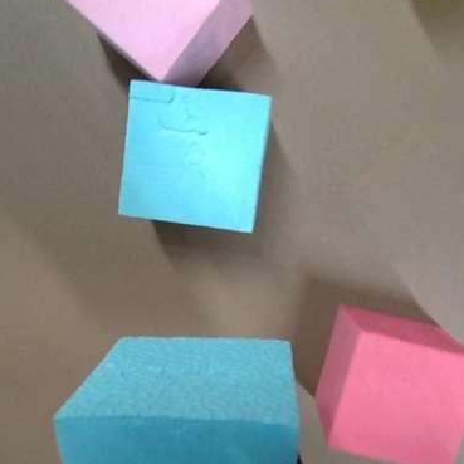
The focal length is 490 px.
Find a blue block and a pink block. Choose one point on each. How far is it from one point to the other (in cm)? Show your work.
Blue block: pixel (177, 434), depth: about 12.1 cm
Pink block: pixel (399, 390), depth: about 22.1 cm
Offset in the image plane: about 9.2 cm
Depth offset = 22.1 - 12.1 = 10.0 cm
Straight-line distance = sqrt(offset in the image plane^2 + depth offset^2) = sqrt(9.2^2 + 10.0^2) = 13.6 cm
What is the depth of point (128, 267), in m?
0.285
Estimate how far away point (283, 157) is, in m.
0.265
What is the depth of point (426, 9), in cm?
24.6
